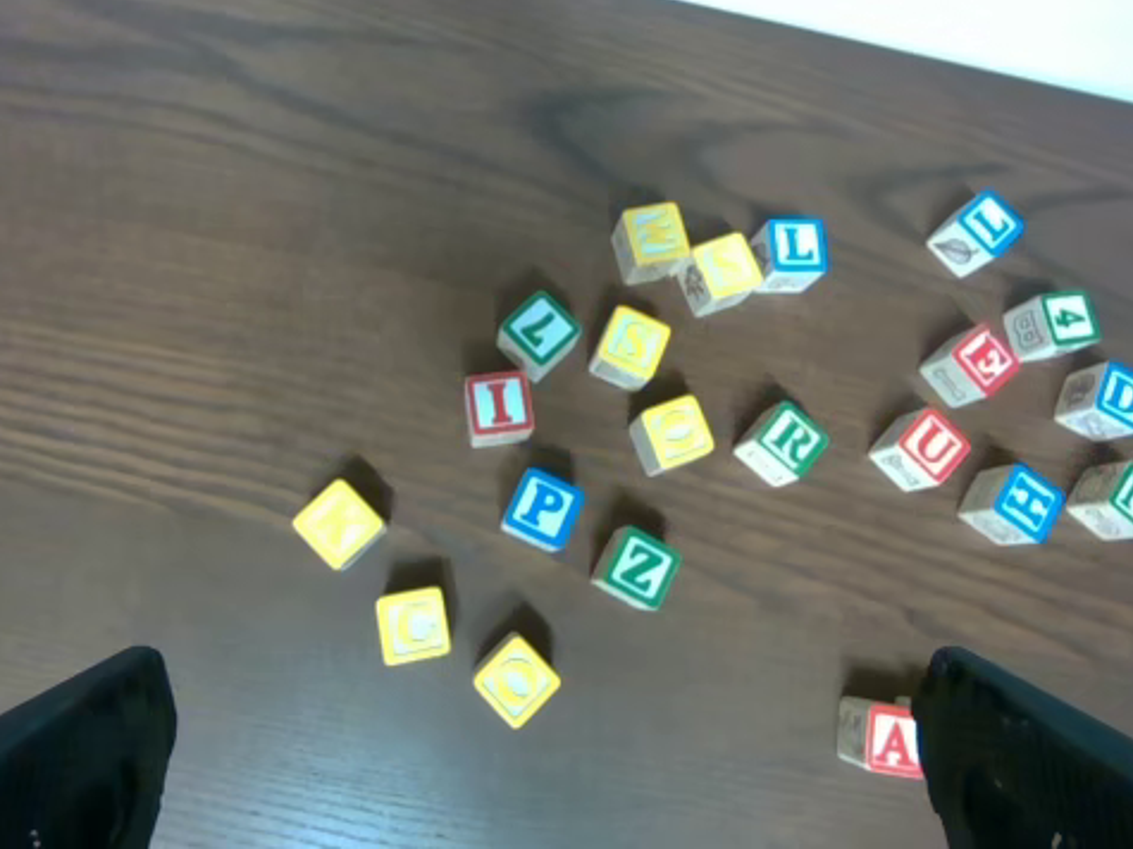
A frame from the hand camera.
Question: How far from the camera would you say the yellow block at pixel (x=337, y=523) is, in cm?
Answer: 35.2 centimetres

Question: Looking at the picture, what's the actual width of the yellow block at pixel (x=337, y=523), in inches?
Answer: 1.2 inches

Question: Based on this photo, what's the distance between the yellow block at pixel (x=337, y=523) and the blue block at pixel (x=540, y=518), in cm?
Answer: 9.3 centimetres

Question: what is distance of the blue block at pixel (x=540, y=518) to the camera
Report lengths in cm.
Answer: 36.4 centimetres

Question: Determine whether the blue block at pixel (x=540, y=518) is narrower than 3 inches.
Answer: Yes

